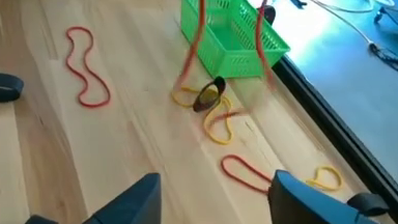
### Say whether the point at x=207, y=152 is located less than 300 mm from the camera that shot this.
no

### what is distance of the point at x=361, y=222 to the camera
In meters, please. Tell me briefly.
The point at x=361, y=222 sits 0.071 m from the camera.

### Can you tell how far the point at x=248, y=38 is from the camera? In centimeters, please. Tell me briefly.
Looking through the camera, the point at x=248, y=38 is about 53.4 cm away.

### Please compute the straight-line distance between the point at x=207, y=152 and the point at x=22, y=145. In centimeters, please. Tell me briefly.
Straight-line distance, the point at x=207, y=152 to the point at x=22, y=145: 18.5 cm.

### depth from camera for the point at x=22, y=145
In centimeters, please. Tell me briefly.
Along the camera's viewing axis, the point at x=22, y=145 is 30.4 cm out.

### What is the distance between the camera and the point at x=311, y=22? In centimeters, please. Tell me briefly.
From the viewpoint of this photo, the point at x=311, y=22 is 293.7 cm away.

